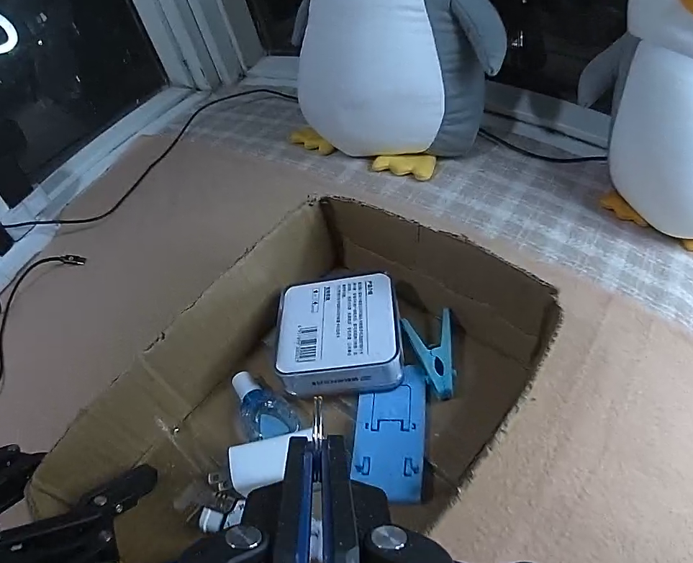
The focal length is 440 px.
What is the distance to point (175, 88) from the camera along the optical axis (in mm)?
611

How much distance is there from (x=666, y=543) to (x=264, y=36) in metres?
0.72

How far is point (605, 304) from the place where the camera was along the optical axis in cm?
26.1

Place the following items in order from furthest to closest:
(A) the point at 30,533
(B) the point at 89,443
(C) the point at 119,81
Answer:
(C) the point at 119,81
(B) the point at 89,443
(A) the point at 30,533

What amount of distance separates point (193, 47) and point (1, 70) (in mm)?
281

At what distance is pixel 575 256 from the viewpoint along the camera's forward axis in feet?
0.97

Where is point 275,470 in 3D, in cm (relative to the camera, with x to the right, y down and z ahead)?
(-3.3, 8.9, 19.4)

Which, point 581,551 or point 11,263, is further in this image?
point 11,263

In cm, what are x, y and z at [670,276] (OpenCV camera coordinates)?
(24.1, -1.2, 26.6)

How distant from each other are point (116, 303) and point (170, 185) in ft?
0.54

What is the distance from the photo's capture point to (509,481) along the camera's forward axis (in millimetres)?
204

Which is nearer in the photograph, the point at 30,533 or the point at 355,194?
the point at 30,533

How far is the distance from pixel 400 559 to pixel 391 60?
0.34 m

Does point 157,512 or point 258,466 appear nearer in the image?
point 258,466

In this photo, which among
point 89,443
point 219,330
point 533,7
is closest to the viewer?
point 89,443

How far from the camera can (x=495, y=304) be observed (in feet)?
0.77

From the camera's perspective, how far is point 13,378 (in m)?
0.32

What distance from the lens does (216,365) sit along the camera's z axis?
0.27 metres

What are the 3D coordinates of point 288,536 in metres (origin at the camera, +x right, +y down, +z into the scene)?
(-0.011, 0.049, 0.075)

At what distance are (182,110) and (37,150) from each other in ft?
0.72

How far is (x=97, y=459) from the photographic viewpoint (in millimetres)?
216

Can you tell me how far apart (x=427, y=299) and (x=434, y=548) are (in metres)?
0.21

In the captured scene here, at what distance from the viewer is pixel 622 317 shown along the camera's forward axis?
25.2 cm
